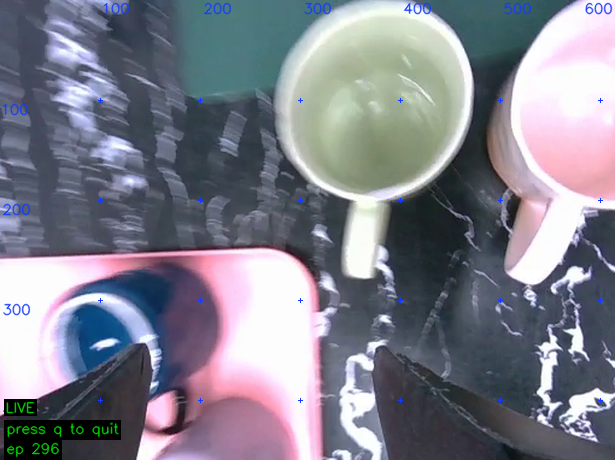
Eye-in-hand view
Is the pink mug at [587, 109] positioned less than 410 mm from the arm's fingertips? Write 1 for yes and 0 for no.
1
